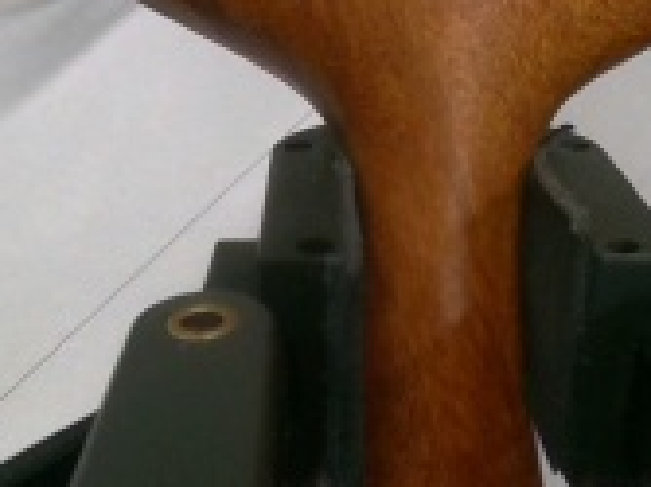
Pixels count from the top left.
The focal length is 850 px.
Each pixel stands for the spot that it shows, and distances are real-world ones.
> Now find how far the spot at pixel x=590, y=325 is from the spot at pixel x=68, y=25.
approx. 23.3 cm
> Work out whether the spot at pixel x=590, y=325 or the spot at pixel x=68, y=25 is the more distant one.
the spot at pixel x=68, y=25
> i need the depth for the spot at pixel x=594, y=103
approx. 27.1 cm
> I need to know: is the spot at pixel x=469, y=185 over 3.5 cm from the camera? True or false?
true
> Check: the spot at pixel x=48, y=75 nearer than 60 cm to camera? True or false?
true
> depth check: the spot at pixel x=126, y=25 vs the spot at pixel x=239, y=274, which is farther
the spot at pixel x=126, y=25
